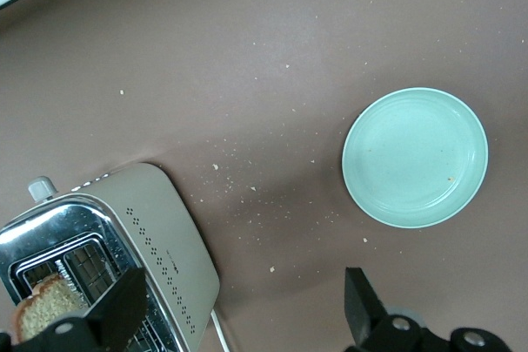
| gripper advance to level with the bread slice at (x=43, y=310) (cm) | 16.6 |
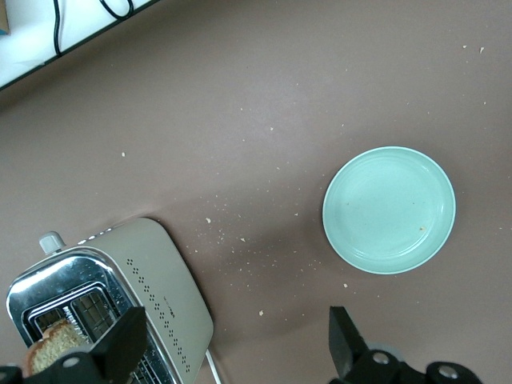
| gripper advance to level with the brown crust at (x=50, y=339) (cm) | 17.7 |
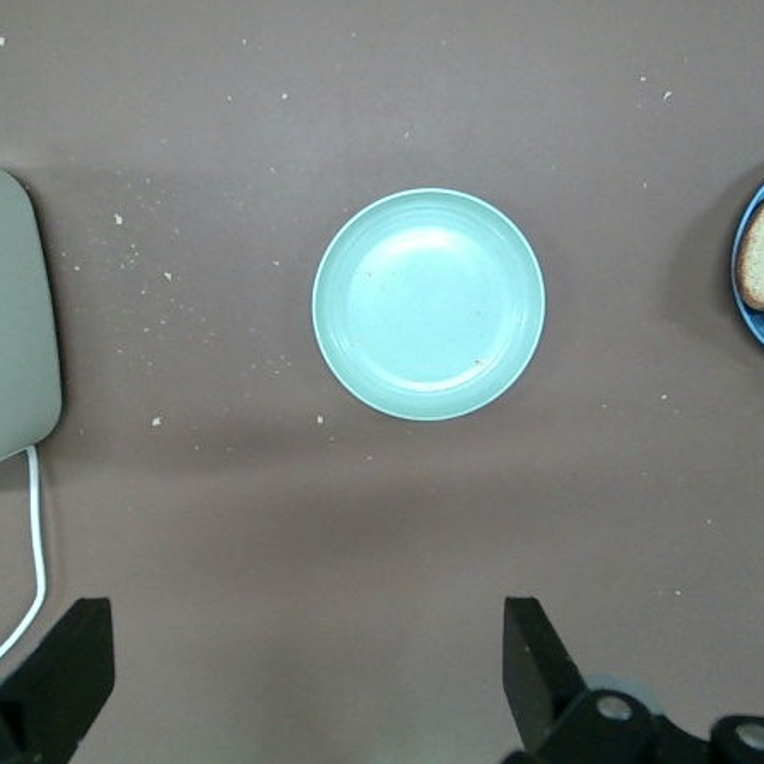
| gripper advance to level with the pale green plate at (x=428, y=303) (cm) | 42.7 |
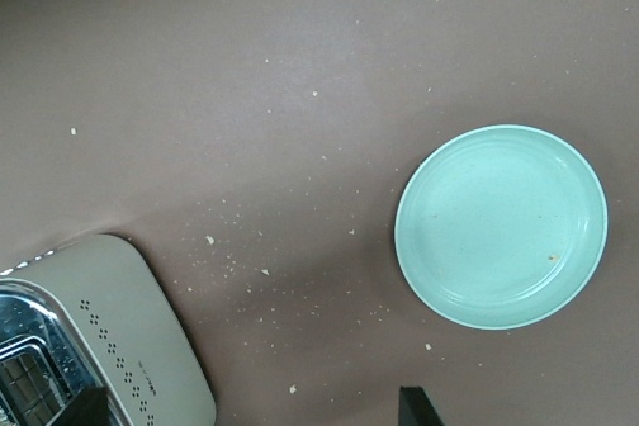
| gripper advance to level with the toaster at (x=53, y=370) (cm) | 17.3 |
